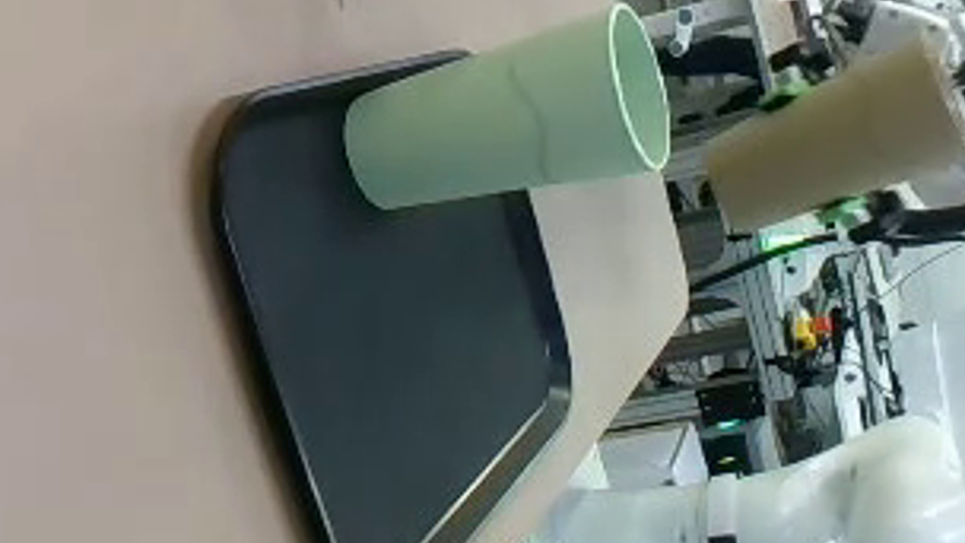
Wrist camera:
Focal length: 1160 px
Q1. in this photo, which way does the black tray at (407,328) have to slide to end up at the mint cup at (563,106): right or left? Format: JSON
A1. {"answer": "right"}

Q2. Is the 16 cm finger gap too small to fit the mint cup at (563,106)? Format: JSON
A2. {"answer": false}

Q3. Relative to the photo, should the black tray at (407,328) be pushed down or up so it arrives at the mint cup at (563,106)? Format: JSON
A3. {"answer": "up"}

